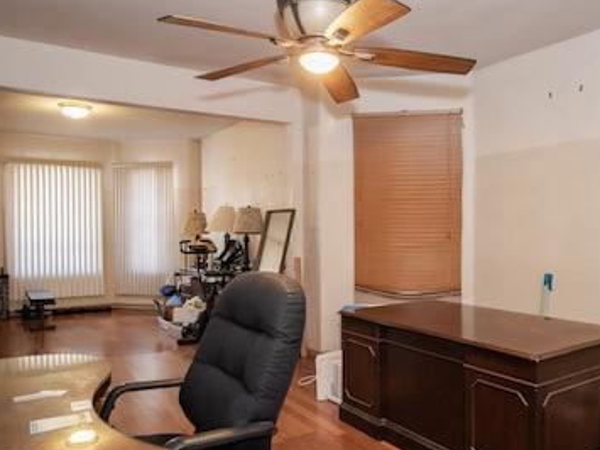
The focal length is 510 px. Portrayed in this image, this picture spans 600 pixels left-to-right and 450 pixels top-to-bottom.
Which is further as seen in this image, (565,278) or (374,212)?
(374,212)

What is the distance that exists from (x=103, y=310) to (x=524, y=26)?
7.44 meters

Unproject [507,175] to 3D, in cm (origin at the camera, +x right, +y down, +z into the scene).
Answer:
(178, -43, 416)

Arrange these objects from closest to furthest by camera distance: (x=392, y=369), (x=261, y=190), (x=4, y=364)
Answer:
(x=4, y=364)
(x=392, y=369)
(x=261, y=190)

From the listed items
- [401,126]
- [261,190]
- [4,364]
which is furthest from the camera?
[261,190]

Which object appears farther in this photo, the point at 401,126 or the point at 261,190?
the point at 261,190

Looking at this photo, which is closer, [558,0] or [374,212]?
[558,0]

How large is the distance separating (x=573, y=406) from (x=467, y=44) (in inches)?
111

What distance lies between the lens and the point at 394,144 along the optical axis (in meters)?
4.70

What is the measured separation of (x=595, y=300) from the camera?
3473 mm

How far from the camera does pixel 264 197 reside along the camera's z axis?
624 centimetres

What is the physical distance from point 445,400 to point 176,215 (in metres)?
6.43

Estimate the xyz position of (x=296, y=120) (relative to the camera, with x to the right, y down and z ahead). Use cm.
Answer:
(-1, -107, 532)

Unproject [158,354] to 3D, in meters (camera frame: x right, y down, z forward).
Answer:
(-1.47, 1.38, 5.63)

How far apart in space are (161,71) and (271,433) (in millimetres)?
3806

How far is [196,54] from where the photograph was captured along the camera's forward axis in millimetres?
4355

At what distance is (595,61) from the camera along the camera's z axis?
11.4ft

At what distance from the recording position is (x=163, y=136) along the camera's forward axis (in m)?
8.17

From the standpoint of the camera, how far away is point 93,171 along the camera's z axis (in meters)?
8.64

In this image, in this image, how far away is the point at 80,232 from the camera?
8.55 metres

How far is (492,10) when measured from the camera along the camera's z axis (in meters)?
3.28

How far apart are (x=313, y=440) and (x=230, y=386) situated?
1.58m

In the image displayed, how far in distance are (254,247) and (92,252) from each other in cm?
347
